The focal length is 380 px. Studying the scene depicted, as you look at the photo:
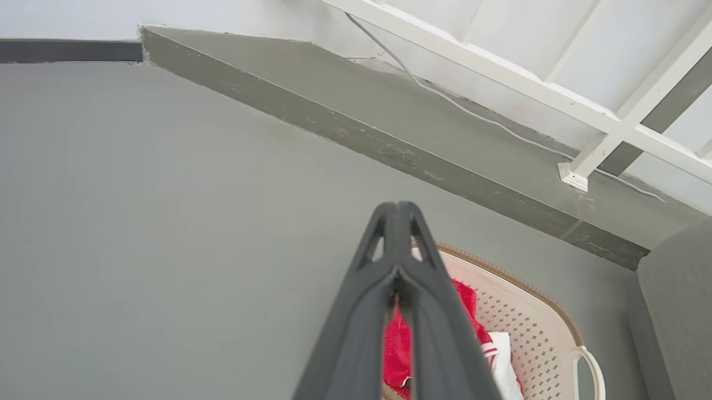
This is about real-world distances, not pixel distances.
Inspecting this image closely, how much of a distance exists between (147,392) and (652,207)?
3.754ft

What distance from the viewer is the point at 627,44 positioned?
71.8 centimetres

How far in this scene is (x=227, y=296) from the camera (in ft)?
1.725

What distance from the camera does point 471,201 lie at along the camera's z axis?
814 millimetres

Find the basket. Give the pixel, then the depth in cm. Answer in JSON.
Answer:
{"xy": [552, 358], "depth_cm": 49.3}

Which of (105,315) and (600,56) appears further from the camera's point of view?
(600,56)

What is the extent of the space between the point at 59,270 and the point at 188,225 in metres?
0.164

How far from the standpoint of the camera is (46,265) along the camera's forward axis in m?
0.485

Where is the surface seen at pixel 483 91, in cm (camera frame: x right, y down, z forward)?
(35.8, -30.7, 101.4)

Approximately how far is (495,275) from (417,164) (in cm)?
34.4

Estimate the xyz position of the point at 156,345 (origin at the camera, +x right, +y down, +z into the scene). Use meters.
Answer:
(-0.239, 0.175, 0.460)

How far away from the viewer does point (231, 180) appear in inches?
26.10

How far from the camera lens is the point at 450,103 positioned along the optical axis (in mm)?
950

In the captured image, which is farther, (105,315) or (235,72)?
(235,72)

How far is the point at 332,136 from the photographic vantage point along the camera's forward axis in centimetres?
80.5

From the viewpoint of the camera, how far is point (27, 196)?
53.6 cm

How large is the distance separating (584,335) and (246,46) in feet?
2.975
